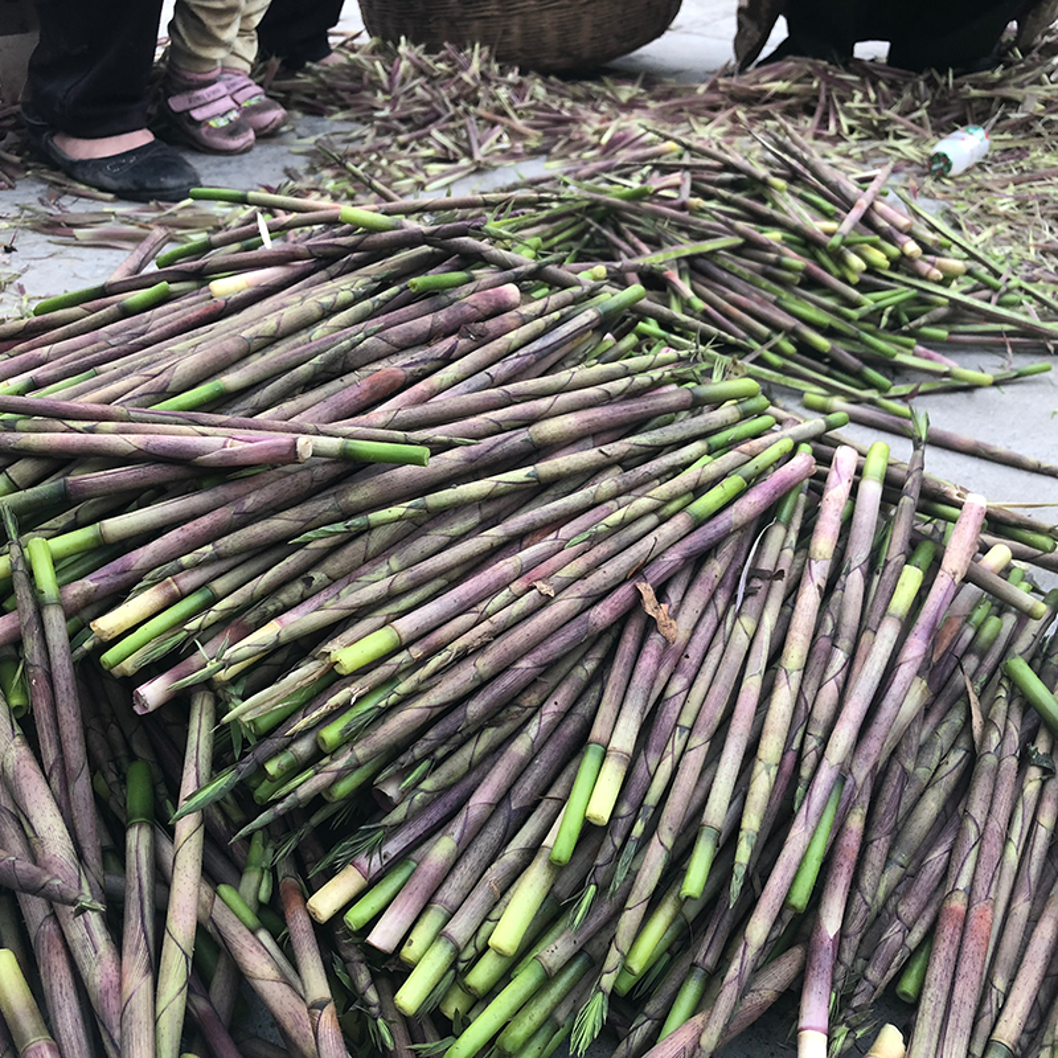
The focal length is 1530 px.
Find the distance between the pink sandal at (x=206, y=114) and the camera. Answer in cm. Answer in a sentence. In this image, the depth of the pink sandal at (x=206, y=114) is roughly 201.0 centimetres.
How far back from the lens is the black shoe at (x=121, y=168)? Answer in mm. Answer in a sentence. From the lens, the black shoe at (x=121, y=168) is about 1878 millimetres away.
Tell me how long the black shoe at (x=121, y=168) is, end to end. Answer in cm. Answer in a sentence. The estimate for the length of the black shoe at (x=121, y=168) is 21.1 centimetres.
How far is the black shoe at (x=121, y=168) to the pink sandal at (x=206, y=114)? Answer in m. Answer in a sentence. The distance of the black shoe at (x=121, y=168) from the pink sandal at (x=206, y=114) is about 0.184 metres.
